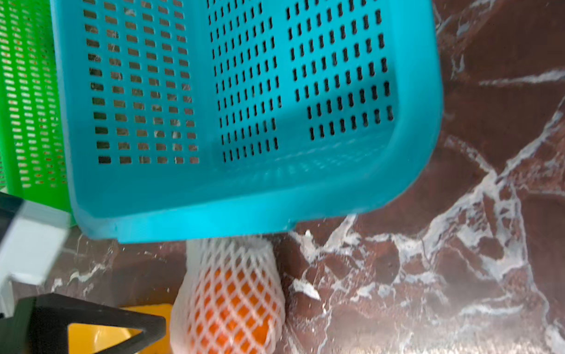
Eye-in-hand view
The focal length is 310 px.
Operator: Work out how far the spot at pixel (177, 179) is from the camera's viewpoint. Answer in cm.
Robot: 28.9 cm
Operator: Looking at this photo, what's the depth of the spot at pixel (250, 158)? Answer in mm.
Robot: 281 mm
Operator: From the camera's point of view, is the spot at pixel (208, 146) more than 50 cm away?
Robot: no
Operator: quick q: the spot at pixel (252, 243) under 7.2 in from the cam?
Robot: no
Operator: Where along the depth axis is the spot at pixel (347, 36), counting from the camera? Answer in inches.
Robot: 8.7 in
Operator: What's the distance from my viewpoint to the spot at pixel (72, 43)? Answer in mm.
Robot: 264 mm
